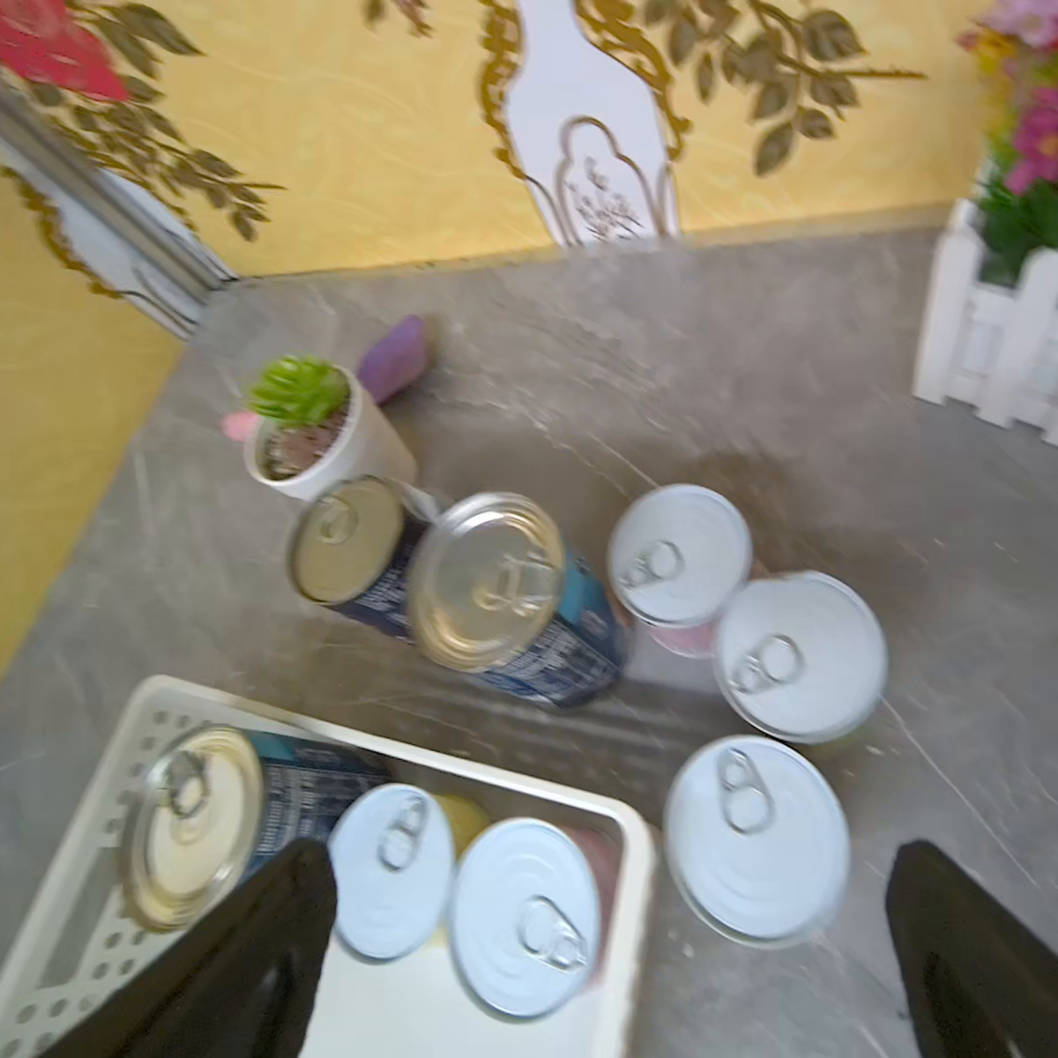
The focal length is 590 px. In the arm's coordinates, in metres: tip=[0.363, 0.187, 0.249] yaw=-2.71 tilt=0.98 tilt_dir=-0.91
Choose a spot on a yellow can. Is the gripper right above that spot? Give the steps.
Yellow can: at (756, 837)
Spot straight below the gripper: (738, 867)
Offset right in the picture: about 0.009 m
Offset up in the picture: about 0.011 m
Picture right, in the arm's axes = (cos(yaw), sin(yaw)) = (cos(-2.71), sin(-2.71)) = (-0.908, -0.418)
Picture up, in the arm's axes = (-sin(yaw), cos(yaw)) = (0.418, -0.908)
Move = offset right * picture right + offset up * picture up = 0.009 * (-0.908, -0.418) + 0.011 * (0.418, -0.908) = (-0.004, -0.014) m
New position = tip + move = (0.363, 0.187) + (-0.004, -0.014) = (0.359, 0.173) m
Distance to move = sqrt((-0.004)^2 + (-0.014)^2) = 0.015 m
Lined up (within 0.02 m)? 0.015 < 0.02, so yes
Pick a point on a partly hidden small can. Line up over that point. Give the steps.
Partly hidden small can: at (801, 654)
Spot straight below the gripper: (738, 867)
Offset right in the picture: about 0.038 m
Offset up in the picture: about 0.083 m
Picture right, in the arm's axes = (cos(yaw), sin(yaw)) = (cos(-2.71), sin(-2.71)) = (-0.908, -0.418)
Picture up, in the arm's axes = (-sin(yaw), cos(yaw)) = (0.418, -0.908)
Move = offset right * picture right + offset up * picture up = 0.038 * (-0.908, -0.418) + 0.083 * (0.418, -0.908) = (0.000, -0.091) m
New position = tip + move = (0.363, 0.187) + (0.000, -0.091) = (0.363, 0.096) m
Distance to move = sqrt(0.000^2 + (-0.091)^2) = 0.091 m
Lined up already (within 0.02 m)? 0.091 >= 0.02, so no
